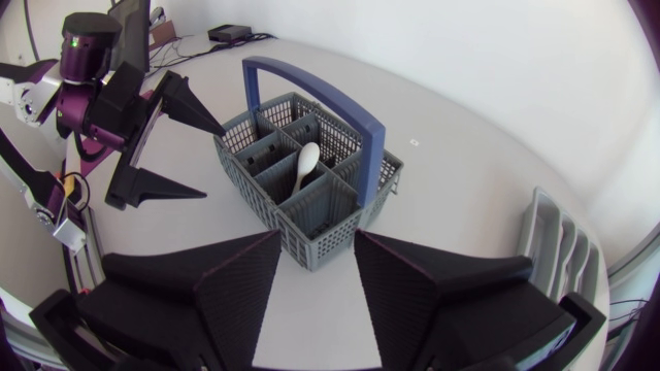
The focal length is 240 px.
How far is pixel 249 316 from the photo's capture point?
0.259 ft

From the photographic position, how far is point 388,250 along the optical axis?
0.084 m

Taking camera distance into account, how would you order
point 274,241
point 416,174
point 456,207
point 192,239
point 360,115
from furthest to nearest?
point 416,174
point 456,207
point 192,239
point 360,115
point 274,241

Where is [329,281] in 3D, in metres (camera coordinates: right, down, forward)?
(0.012, 0.145, 0.291)

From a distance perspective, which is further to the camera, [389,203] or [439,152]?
[439,152]

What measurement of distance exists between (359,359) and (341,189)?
219 mm

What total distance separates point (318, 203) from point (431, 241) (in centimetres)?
19.4

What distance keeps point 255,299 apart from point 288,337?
8.63 inches

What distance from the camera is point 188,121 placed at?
0.786ft

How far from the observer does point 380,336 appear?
86 mm

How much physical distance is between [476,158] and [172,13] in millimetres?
2330

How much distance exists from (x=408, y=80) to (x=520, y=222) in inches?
20.19

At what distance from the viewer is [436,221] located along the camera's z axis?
349 mm

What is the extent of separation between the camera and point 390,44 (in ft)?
2.055

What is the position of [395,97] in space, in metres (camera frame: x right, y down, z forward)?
(0.200, -0.204, 0.582)

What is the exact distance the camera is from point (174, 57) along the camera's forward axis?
2.838ft

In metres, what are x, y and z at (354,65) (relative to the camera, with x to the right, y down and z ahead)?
(0.109, -0.352, 0.702)

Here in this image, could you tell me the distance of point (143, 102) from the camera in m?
0.174

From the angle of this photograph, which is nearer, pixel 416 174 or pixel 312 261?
pixel 312 261

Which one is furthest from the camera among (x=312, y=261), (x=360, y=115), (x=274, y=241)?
(x=312, y=261)

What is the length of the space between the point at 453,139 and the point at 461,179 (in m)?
0.122

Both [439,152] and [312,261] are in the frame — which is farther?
[439,152]

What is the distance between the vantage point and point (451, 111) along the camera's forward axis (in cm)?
55.5
